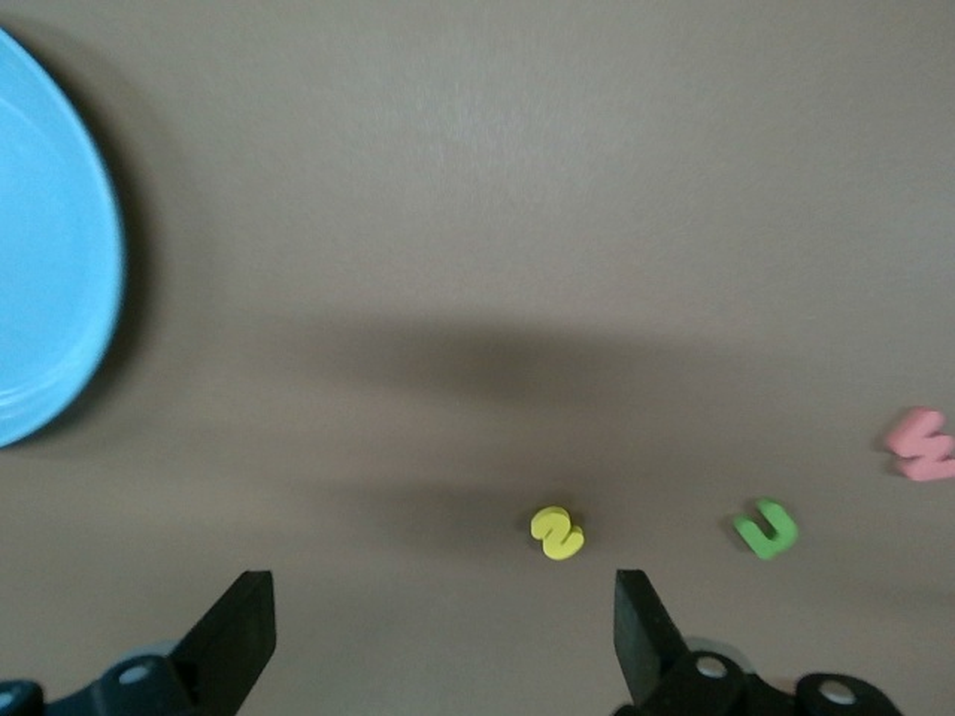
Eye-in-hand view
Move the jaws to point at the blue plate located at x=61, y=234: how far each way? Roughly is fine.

174 millimeters left / 111 millimeters up

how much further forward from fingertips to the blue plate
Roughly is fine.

97 millimeters

